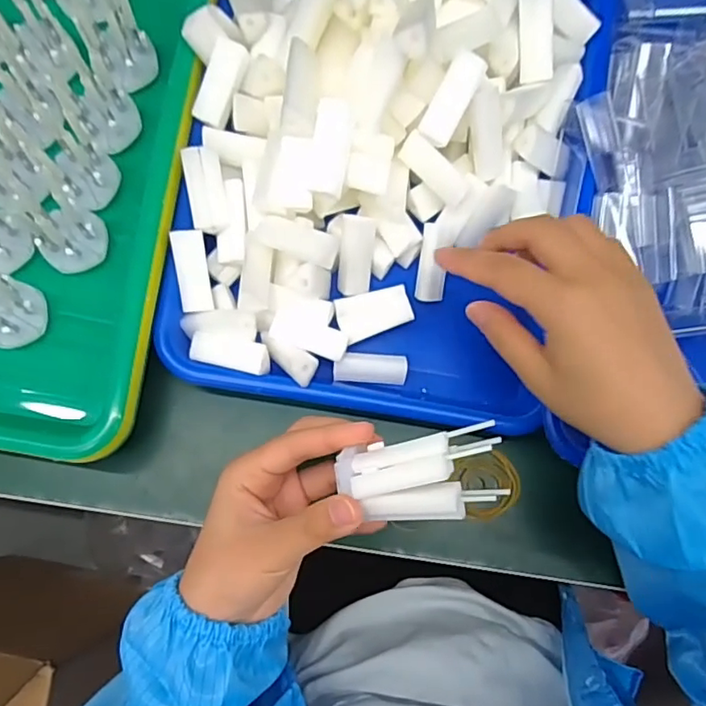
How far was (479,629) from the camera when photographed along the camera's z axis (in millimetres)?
405

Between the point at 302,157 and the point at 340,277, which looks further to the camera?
the point at 340,277

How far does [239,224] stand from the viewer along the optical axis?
0.361 m

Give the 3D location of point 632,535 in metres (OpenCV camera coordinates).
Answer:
(0.143, 0.094, 0.273)

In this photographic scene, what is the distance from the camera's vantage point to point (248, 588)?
10.42 inches

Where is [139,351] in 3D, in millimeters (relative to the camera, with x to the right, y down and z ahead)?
(-121, 3, 335)

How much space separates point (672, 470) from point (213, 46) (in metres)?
0.341

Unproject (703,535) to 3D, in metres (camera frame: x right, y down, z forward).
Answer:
(0.163, 0.086, 0.247)

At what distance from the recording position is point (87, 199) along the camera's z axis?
363mm

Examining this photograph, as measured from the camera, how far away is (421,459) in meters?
0.248

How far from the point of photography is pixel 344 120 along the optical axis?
334 millimetres

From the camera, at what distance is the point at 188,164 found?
0.357 m

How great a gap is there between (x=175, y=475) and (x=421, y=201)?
230 millimetres

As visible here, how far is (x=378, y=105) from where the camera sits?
34.0cm

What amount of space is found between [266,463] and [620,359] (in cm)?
17.7

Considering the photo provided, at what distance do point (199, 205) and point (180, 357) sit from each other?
89 millimetres

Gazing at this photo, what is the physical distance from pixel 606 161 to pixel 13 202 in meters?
0.356

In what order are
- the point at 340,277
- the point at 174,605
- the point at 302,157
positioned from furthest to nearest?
the point at 340,277, the point at 302,157, the point at 174,605

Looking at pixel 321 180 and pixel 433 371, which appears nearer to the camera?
pixel 321 180

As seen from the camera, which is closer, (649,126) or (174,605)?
(174,605)

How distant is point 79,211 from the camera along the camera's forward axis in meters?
0.357

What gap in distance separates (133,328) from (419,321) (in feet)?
0.569

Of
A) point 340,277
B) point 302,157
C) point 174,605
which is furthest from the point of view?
point 340,277
